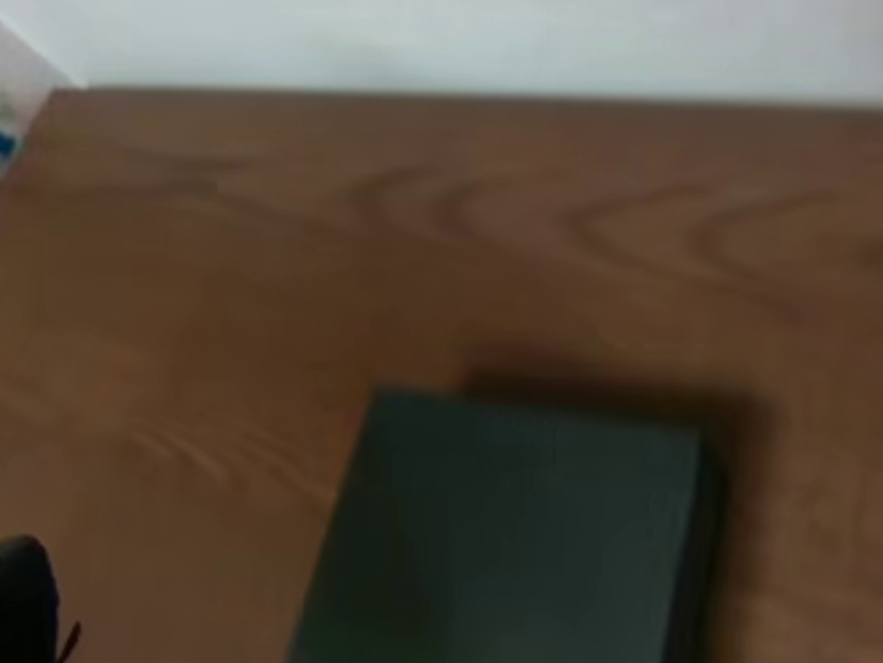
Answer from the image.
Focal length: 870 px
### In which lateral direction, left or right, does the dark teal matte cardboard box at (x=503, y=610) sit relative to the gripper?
Right

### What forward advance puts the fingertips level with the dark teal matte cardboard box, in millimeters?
About 260 millimetres

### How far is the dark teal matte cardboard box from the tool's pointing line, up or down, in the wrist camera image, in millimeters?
262 millimetres down

